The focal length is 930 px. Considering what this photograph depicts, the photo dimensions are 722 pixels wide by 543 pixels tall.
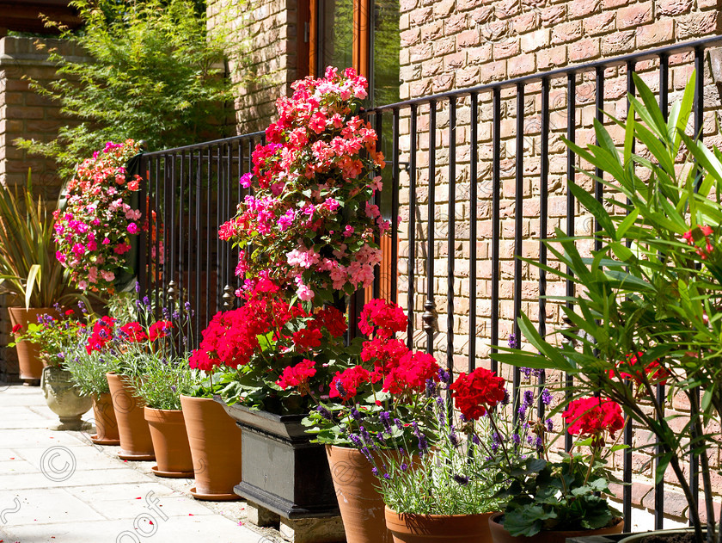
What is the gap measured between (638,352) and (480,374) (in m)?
0.67

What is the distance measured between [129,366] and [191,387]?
944mm

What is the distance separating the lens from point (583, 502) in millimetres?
2244

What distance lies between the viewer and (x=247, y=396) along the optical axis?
351cm

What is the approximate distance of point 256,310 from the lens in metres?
3.50

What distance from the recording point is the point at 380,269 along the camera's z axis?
219 inches

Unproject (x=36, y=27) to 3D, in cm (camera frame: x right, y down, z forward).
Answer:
(-415, -311, 1191)

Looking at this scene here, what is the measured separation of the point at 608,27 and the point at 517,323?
88.0 inches

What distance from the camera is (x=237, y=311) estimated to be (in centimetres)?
356

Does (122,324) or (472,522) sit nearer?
(472,522)

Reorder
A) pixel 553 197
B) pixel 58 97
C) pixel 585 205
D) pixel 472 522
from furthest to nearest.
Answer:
pixel 58 97
pixel 553 197
pixel 472 522
pixel 585 205

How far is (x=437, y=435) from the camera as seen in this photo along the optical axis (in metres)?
2.91

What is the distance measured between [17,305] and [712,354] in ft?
24.1

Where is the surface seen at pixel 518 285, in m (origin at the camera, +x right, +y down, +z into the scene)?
(0.48, 0.04, 2.86)

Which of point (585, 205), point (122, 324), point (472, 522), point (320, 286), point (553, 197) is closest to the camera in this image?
point (585, 205)

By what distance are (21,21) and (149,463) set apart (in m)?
8.52

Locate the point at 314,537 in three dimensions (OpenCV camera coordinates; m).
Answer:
(-0.17, 0.96, 3.36)

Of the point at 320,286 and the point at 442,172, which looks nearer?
the point at 320,286

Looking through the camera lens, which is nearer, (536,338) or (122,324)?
(536,338)

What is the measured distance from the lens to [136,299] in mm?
5742

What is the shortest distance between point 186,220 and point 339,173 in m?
4.50

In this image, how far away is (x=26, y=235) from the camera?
7.73 meters

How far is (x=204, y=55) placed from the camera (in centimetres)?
741
